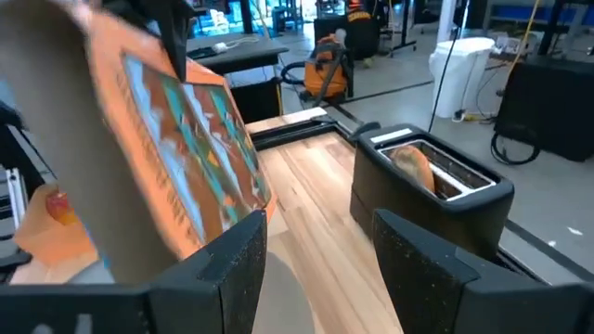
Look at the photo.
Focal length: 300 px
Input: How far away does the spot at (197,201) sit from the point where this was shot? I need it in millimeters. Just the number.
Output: 219
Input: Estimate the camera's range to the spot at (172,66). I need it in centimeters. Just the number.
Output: 28.3
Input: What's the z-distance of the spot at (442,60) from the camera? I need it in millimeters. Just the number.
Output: 2498
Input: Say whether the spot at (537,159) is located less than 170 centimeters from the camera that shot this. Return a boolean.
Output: false
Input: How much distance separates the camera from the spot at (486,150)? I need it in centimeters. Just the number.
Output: 222.8
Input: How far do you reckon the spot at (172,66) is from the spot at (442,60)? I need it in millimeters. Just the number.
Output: 2710
